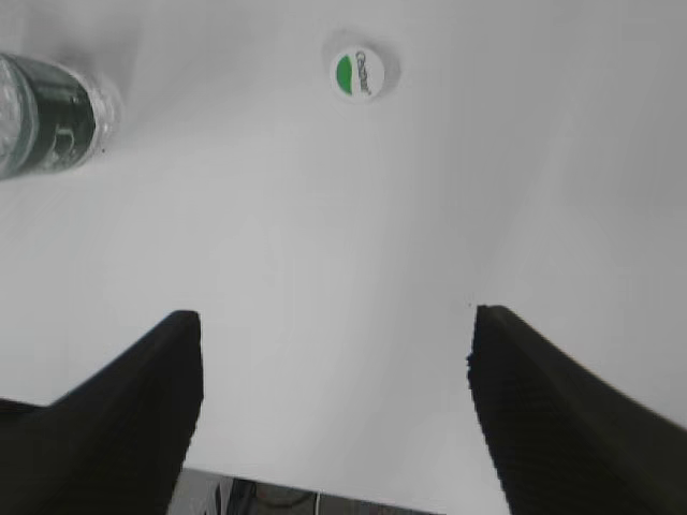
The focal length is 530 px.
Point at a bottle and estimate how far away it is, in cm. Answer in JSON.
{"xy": [60, 113], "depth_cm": 23.6}
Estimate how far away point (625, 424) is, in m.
0.074
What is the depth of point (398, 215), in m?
0.302
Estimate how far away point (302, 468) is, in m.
0.336
